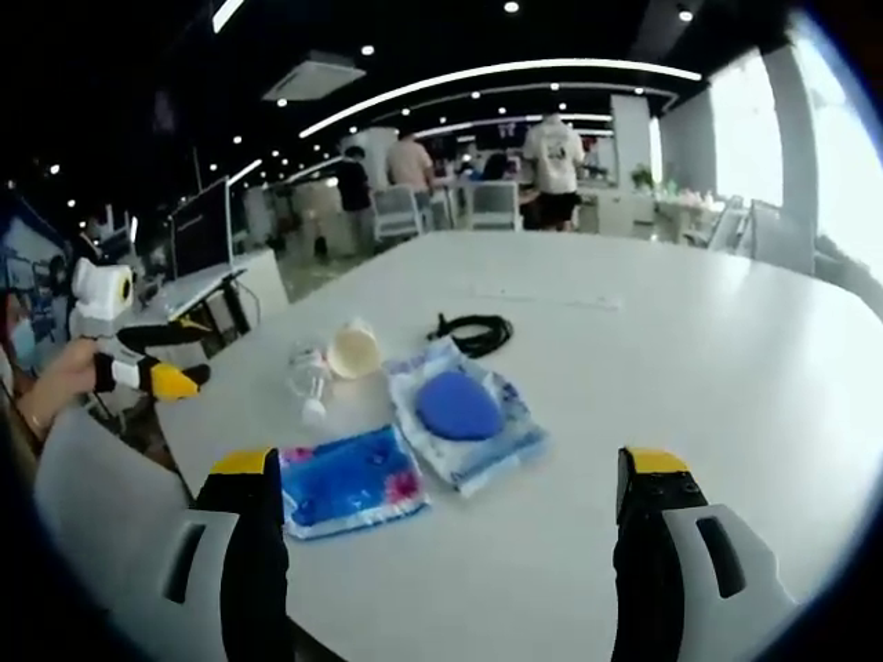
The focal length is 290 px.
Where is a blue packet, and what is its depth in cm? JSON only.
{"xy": [360, 482], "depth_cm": 22.6}
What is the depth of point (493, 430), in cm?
26.4
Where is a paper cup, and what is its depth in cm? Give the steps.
Location: (353, 352)
Edge pixels: (342, 328), (361, 376)
Span in pixels = √((361 - 342)² + (376 - 328)²) = 52 px
True span ≈ 7.0 cm
Distance = focal length × true span / span in pixels = 290 × 7.0 / 52 = 39.0 cm
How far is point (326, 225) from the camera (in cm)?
442.9
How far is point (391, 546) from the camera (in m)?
0.18
